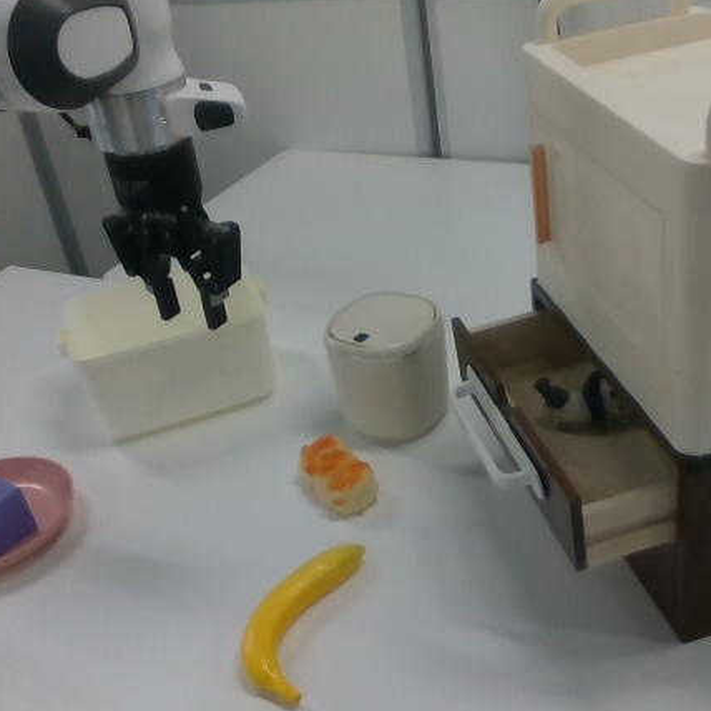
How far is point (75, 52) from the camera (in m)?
0.714
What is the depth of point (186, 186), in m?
0.860
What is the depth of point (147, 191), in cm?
84.5
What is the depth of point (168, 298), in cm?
95.6
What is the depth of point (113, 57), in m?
0.741
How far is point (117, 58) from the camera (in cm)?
74.4
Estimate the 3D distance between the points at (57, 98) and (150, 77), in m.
0.097
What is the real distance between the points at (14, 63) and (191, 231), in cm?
21.7
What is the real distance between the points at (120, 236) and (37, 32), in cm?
25.5
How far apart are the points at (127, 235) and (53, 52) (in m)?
0.247
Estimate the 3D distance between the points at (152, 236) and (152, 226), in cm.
0.9
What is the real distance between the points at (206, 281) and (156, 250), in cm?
5.6
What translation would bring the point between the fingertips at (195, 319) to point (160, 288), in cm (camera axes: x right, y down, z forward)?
-3.1, -2.9, -0.8
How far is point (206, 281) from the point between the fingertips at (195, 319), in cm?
6.3
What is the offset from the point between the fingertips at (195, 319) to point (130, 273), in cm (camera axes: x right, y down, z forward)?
-5.8, -4.3, -1.1
